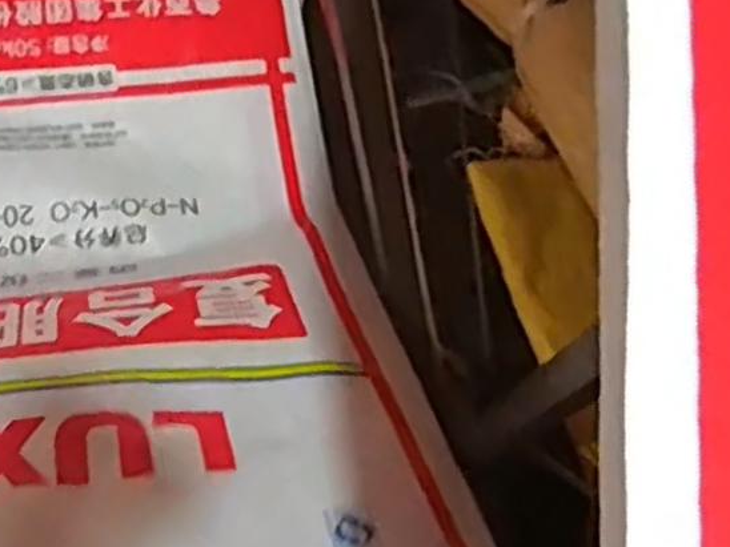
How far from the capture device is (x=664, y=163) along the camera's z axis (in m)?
0.32

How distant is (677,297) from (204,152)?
737 mm

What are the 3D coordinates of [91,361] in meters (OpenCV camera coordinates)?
(-0.218, 0.068, 0.714)

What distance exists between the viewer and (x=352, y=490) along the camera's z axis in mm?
637

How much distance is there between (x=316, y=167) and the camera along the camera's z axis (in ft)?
3.32

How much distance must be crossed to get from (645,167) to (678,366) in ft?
0.21

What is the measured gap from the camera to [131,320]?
2.534 ft

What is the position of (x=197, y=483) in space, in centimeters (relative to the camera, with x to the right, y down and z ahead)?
(-11.6, 14.5, 62.7)

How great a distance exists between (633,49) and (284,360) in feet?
1.51

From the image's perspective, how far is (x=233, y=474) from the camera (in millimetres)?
639

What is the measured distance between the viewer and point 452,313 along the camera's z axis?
0.85 meters

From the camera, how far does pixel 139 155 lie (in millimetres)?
982

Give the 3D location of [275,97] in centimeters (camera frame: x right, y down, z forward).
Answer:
(-10.3, -18.8, 103.3)

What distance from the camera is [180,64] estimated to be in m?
1.04

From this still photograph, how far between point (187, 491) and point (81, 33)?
612 mm

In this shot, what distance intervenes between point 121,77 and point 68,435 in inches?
20.11

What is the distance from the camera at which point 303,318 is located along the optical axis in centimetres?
80.2

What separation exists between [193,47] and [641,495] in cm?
87.8
